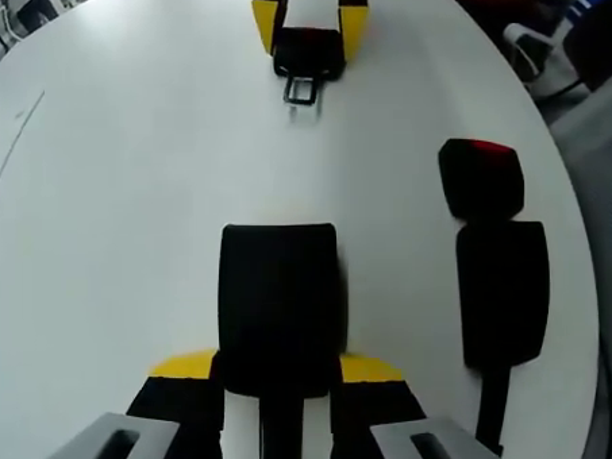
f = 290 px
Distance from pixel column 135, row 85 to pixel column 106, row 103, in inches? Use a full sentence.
The vector from pixel column 106, row 103 to pixel column 135, row 85 has a length of 1.3 in.
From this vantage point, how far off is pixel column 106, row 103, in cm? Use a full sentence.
The distance from the camera to pixel column 106, row 103 is 19.4 cm.
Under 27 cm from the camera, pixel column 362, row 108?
yes
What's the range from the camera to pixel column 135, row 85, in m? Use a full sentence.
The estimated depth of pixel column 135, row 85 from the camera is 0.200 m.
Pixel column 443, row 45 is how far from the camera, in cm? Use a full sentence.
Pixel column 443, row 45 is at a depth of 21.8 cm.
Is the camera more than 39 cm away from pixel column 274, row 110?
no
